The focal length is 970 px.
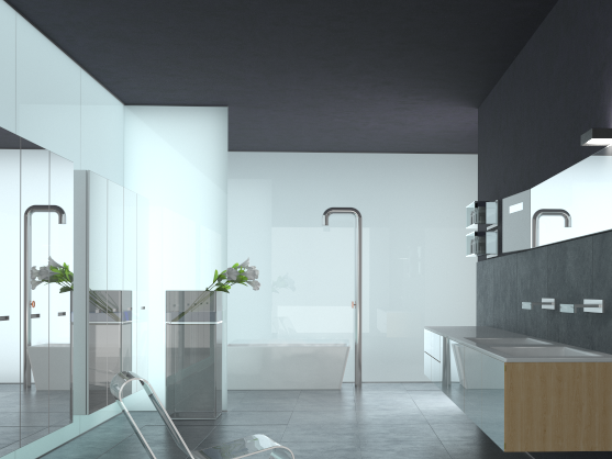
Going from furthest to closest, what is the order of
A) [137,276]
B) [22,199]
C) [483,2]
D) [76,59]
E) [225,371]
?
[225,371]
[137,276]
[76,59]
[483,2]
[22,199]

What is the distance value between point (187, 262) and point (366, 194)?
183 inches

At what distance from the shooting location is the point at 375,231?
16006 millimetres

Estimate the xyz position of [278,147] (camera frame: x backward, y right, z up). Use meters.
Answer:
(-15.77, -0.42, 1.30)

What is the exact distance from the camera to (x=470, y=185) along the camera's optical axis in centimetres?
1599

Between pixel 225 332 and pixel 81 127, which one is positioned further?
pixel 225 332

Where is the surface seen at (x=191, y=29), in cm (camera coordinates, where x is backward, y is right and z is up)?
(-884, -99, 175)

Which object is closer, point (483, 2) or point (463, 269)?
point (483, 2)

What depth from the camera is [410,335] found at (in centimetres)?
1586

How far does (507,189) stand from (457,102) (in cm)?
220

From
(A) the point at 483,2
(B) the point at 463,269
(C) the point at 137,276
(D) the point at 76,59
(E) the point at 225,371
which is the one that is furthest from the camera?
(B) the point at 463,269

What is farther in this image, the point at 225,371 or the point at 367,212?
the point at 367,212

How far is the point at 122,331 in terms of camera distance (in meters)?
10.3

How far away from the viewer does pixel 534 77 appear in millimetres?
8606

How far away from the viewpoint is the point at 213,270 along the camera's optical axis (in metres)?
12.2

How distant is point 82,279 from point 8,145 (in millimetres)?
2321

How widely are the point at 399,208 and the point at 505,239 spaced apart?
673 centimetres

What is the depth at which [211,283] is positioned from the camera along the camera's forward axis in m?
12.2

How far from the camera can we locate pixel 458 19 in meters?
8.28

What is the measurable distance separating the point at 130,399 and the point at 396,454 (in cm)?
452

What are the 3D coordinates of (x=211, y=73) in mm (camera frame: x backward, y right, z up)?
(-10547, -982, 1642)

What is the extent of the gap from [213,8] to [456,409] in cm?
623

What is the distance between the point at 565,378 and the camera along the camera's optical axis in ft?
18.4
